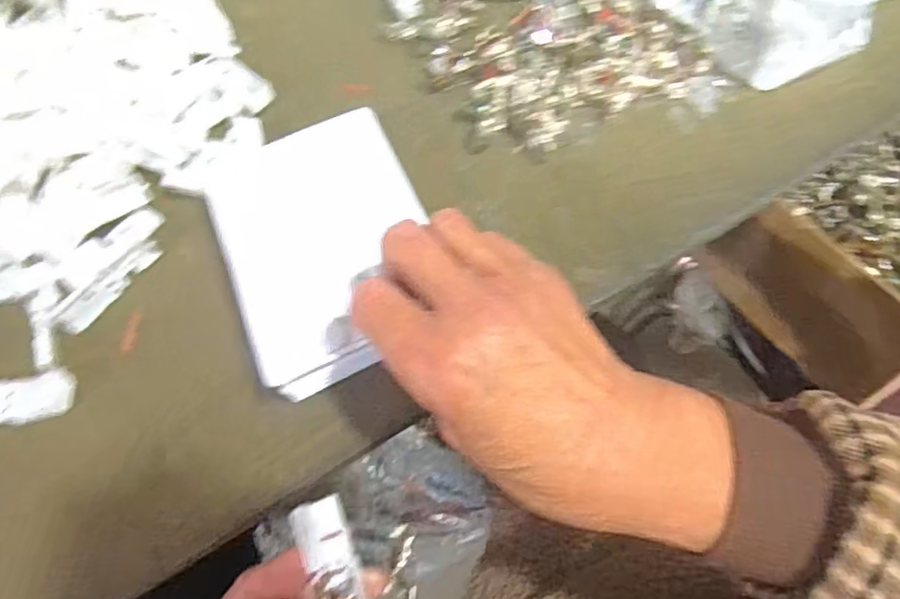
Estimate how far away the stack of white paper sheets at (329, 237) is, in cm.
30.4
